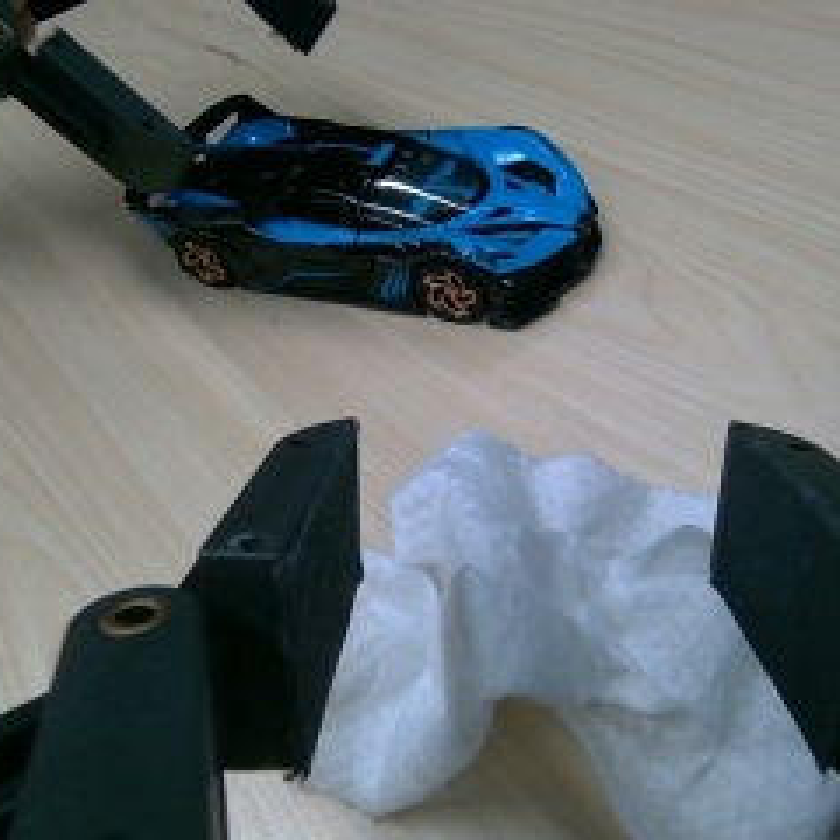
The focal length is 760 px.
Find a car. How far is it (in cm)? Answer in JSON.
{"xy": [432, 218], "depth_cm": 22.0}
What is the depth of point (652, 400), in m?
0.192
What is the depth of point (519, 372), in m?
0.207
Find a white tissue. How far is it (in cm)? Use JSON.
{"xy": [540, 600], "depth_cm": 12.9}
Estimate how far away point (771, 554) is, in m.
0.088
